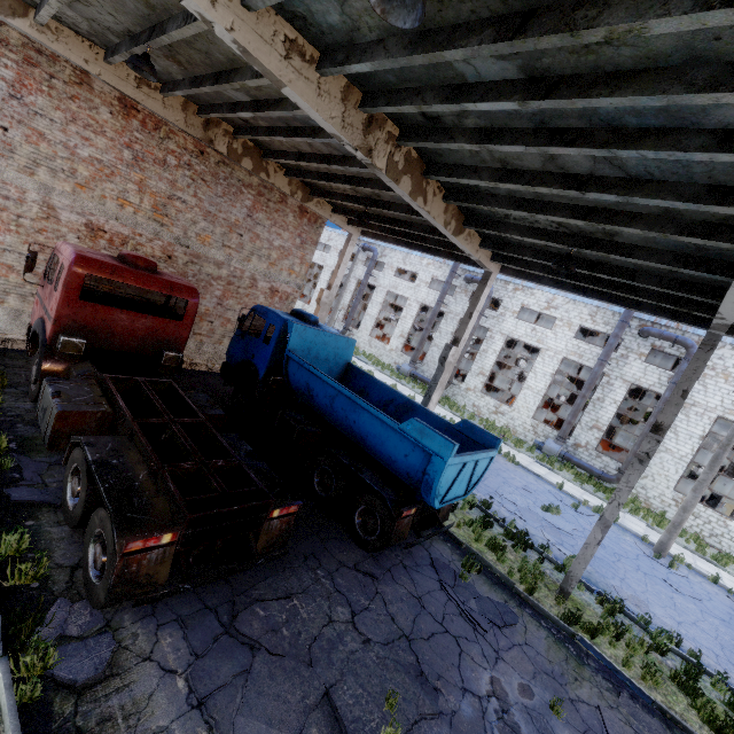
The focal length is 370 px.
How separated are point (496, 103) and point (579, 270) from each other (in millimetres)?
5767

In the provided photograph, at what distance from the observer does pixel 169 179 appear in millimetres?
11484

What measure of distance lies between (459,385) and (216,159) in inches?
986

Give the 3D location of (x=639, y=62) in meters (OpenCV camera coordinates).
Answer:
(2.77, -3.09, 3.73)

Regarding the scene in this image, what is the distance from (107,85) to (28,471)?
9859 millimetres

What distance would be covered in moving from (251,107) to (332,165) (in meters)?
2.34

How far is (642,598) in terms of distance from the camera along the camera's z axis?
11.5m

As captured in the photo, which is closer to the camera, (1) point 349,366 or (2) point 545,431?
(1) point 349,366

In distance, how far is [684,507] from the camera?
611 inches

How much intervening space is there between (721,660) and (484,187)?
13.9m

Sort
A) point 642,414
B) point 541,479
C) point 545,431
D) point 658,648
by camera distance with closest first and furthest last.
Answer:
point 658,648 < point 541,479 < point 545,431 < point 642,414

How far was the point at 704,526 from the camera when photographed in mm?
21359

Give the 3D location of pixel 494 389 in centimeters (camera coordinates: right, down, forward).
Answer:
(1431, 250, 4106)

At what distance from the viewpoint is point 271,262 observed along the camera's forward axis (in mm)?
15055

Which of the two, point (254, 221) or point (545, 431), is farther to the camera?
point (545, 431)

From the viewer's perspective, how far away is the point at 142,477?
5.52 metres

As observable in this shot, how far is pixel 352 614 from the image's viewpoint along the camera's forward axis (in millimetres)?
6523

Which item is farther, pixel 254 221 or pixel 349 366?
pixel 254 221

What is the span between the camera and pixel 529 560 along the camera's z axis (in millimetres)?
10891

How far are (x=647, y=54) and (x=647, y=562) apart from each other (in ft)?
57.2

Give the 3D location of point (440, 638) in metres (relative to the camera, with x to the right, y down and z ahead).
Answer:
(1.37, 5.03, 6.80)

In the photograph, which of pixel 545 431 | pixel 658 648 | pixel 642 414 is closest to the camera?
pixel 658 648

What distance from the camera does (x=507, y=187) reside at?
23.0ft
